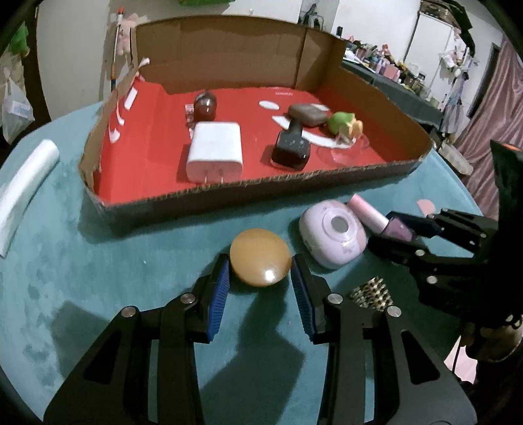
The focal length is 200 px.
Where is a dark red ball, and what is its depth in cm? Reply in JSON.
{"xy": [205, 104], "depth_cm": 21.3}
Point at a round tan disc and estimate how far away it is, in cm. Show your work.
Location: (260, 256)
Opposite edges: (230, 262), (290, 253)
Span in pixels = sqrt((290 - 230)**2 + (262 - 253)**2) = 61 px
True span ~ 3.7 cm
Depth = focal length * true span / span in pixels = 200 * 3.7 / 61 = 12.1 cm
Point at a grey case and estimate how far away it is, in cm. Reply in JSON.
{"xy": [308, 115], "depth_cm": 24.3}
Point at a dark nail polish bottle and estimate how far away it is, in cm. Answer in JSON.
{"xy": [291, 148], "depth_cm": 17.7}
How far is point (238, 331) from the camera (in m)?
0.103
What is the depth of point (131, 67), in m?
0.183
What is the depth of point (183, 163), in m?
0.174
